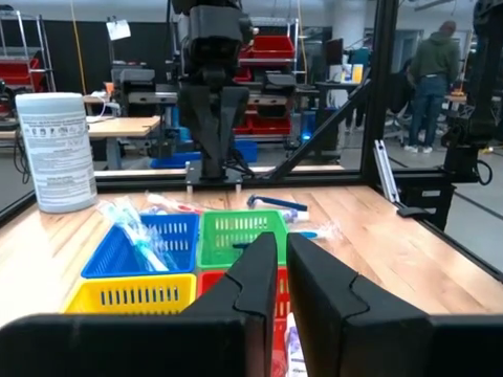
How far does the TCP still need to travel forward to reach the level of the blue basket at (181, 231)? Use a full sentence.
The forward offset of the blue basket at (181, 231) from the gripper's fingertips along the approach axis is 33.5 cm.
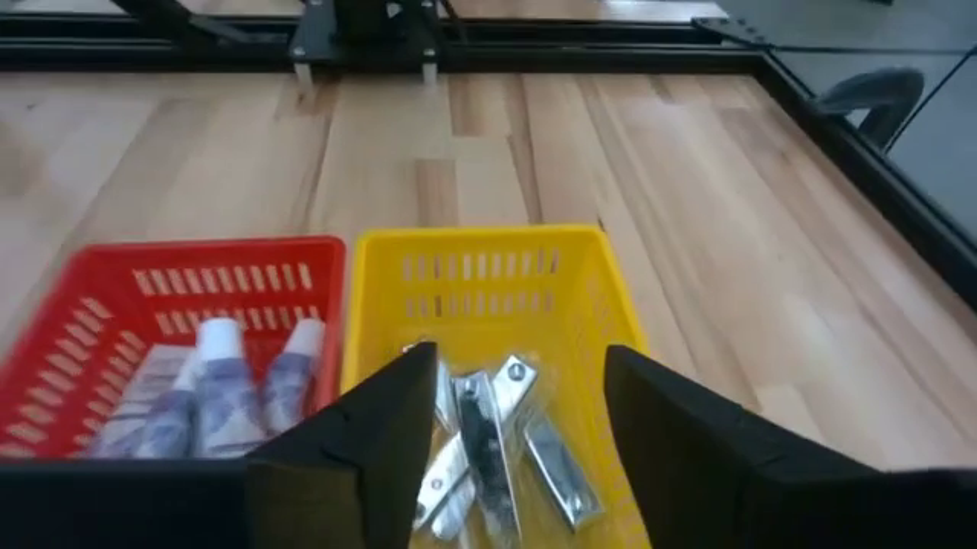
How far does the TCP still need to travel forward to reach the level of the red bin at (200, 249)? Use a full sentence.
The forward offset of the red bin at (200, 249) from the gripper's fingertips along the approach axis is 10.7 cm.
